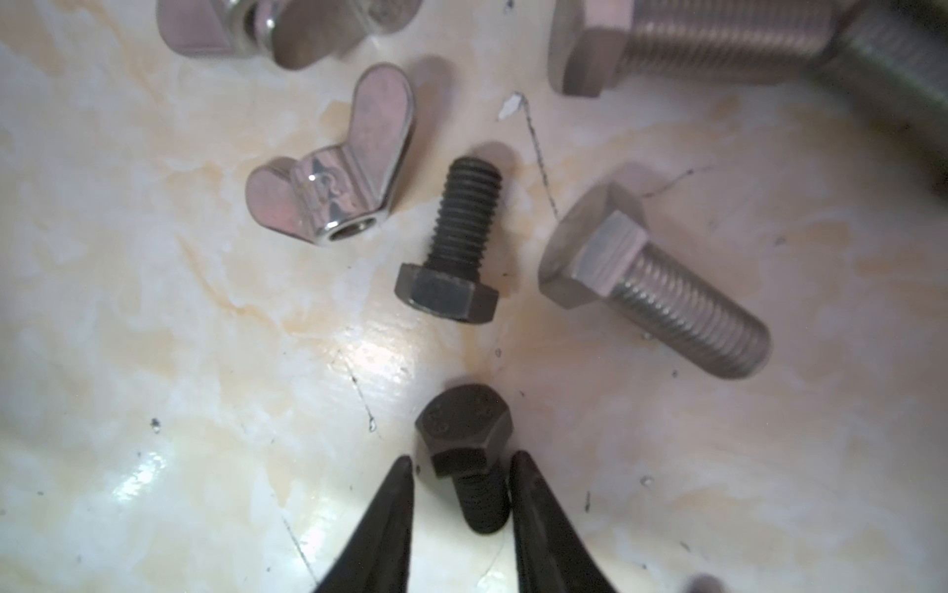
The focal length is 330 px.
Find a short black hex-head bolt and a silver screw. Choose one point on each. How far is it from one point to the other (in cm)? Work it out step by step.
Short black hex-head bolt: at (465, 423), depth: about 8.7 cm
Silver screw: at (604, 262), depth: about 6.4 cm
Difference in the image plane: about 4.6 cm
Depth difference = 8.7 - 6.4 = 2.3 cm
Straight-line distance = sqrt(difference in the image plane^2 + depth difference^2) = sqrt(4.6^2 + 2.3^2) = 5.1 cm
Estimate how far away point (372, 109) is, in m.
0.072
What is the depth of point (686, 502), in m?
0.093
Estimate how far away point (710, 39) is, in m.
0.064
